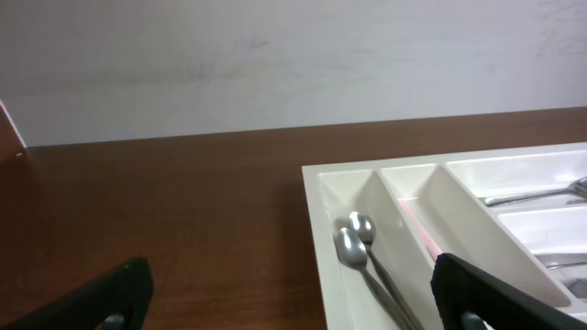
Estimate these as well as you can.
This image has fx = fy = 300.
Let me check the distance from the surface at (322, 136) to the surface at (407, 280). Use inches.
13.6

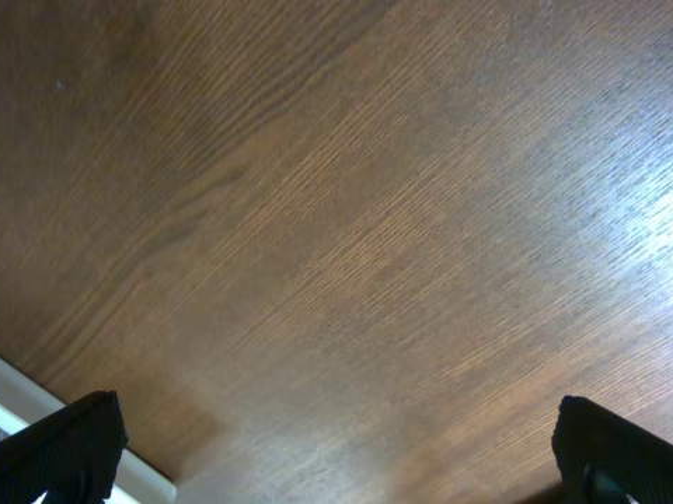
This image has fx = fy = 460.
Let me check the distance from the surface at (269, 111) to the surface at (42, 109). Use inches.
5.3

